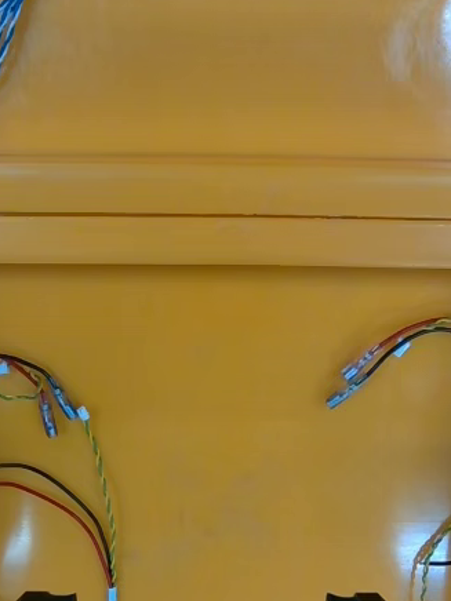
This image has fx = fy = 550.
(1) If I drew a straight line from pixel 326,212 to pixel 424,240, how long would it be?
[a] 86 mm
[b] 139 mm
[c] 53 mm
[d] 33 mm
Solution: [d] 33 mm
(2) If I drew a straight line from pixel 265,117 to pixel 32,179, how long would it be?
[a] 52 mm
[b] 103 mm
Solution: [b] 103 mm
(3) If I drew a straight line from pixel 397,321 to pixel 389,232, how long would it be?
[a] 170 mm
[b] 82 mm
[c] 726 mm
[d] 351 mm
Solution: [b] 82 mm
